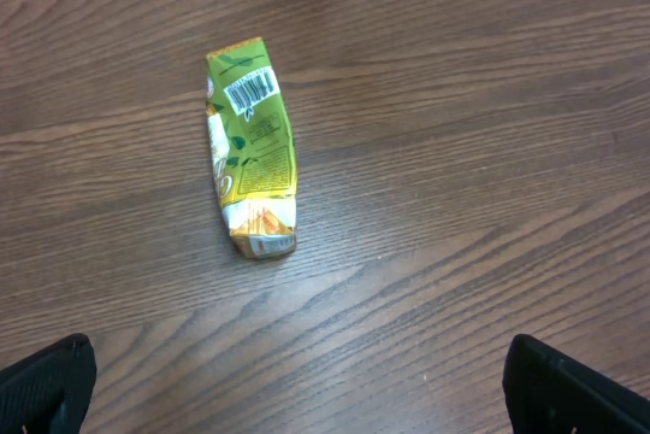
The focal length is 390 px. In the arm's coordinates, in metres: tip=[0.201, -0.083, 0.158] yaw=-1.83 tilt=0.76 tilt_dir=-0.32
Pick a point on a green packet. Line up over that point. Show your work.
Green packet: at (249, 152)
Spot straight below the gripper: (274, 346)
Error right in the image ≈ -0.018 m
Error up in the image ≈ 0.112 m
Image right, in the arm's axes = (cos(yaw), sin(yaw)) = (cos(-1.83), sin(-1.83)) = (-0.256, -0.967)
Image up, in the arm's axes = (-sin(yaw), cos(yaw)) = (0.967, -0.256)
Move = error right × image right + error up × image up = -0.018 × (-0.256, -0.967) + 0.112 × (0.967, -0.256) = (0.113, -0.011) m
Goal = tip + move = (0.201, -0.083) + (0.113, -0.011) = (0.314, -0.094) m
Distance to move = √(0.113² + (-0.011)²) = 0.114 m
Lined up before the move (within 0.02 m)? 0.114 ≥ 0.02, so no
